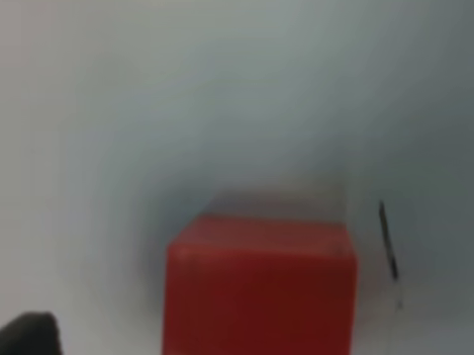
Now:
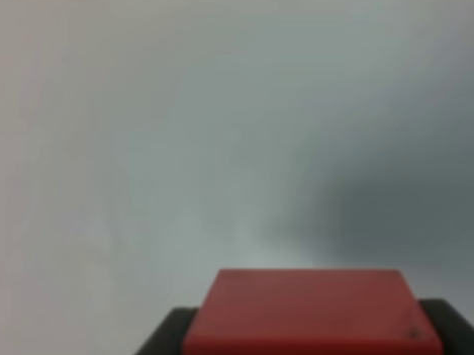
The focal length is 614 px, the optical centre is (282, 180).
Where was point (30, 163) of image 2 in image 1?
out of view
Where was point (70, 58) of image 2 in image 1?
out of view
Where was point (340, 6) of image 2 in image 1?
out of view
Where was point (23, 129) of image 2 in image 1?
out of view
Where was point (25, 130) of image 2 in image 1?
out of view
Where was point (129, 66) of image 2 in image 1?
out of view
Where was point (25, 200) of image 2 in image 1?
out of view
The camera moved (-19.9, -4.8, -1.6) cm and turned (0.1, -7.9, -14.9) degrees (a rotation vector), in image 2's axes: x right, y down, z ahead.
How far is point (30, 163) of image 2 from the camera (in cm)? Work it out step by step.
In image 1: out of view, so can't triangulate
Estimated depth ≈ 23.5 cm
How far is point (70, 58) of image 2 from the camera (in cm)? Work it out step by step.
In image 1: out of view, so can't triangulate
Estimated depth ≈ 22.9 cm
